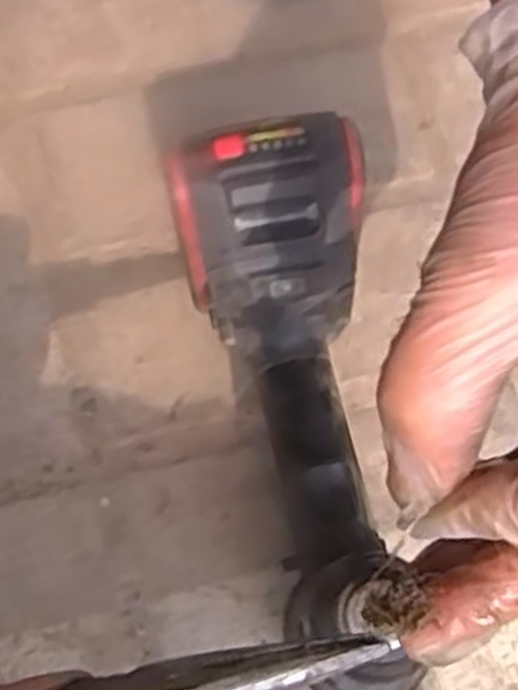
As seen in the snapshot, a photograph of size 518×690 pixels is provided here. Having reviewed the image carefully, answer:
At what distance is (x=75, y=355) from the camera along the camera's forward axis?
0.455 m

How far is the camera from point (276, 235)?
14.48 inches

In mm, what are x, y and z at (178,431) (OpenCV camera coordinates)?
(-36, 39, 438)

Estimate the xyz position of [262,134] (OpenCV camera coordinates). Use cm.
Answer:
(0.2, -7.6, 36.5)

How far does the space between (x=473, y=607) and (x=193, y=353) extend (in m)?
0.255

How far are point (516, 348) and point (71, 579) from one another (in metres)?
0.270

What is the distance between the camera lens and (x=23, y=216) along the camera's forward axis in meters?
0.489

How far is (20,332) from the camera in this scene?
1.509 feet

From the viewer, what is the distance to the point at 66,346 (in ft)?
1.500

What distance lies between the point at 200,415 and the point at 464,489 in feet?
0.795

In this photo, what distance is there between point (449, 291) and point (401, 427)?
0.099 ft

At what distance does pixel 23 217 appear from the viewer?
1.601 ft

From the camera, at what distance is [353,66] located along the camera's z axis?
0.526m

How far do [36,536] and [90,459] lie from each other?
0.041 meters

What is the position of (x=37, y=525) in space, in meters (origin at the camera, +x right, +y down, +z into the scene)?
(-0.095, 0.078, 0.422)

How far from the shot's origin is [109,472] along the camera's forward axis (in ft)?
1.420

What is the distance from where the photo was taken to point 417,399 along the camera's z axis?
0.653ft
